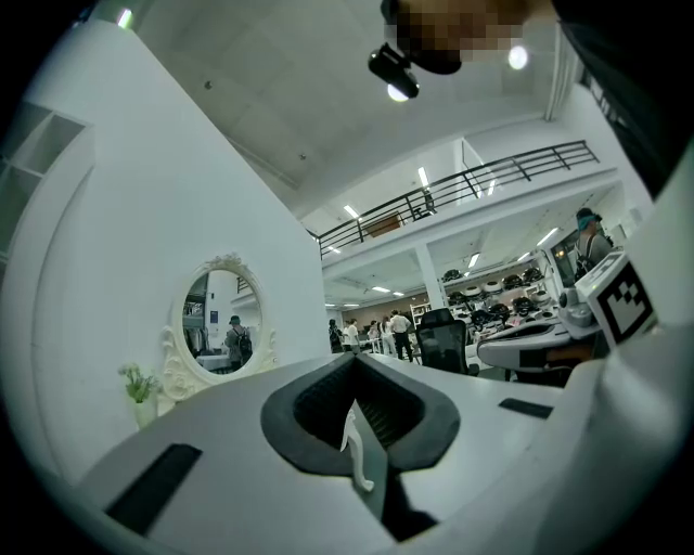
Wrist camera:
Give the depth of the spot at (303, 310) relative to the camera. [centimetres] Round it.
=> About 124 cm
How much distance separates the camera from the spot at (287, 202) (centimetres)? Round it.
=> About 512 cm
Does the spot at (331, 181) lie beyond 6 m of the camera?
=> No
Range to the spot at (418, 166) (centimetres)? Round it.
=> About 394 cm
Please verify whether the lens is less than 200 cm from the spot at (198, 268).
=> Yes
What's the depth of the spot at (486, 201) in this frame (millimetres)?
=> About 2172 mm
